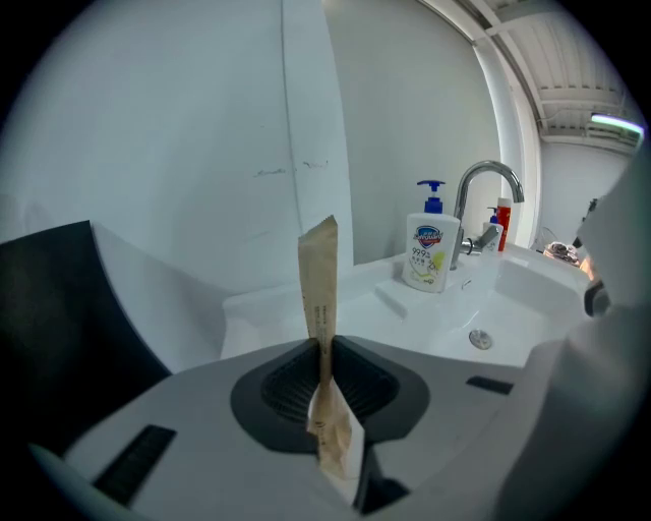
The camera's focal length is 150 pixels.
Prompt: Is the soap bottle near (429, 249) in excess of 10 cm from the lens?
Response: Yes

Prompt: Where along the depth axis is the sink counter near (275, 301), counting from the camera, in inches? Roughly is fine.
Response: 10 in

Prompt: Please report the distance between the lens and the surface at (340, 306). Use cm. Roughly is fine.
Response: 27 cm

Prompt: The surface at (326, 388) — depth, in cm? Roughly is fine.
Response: 10 cm

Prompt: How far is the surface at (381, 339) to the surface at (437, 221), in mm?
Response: 203 mm

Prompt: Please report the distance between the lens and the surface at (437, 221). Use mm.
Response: 209 mm

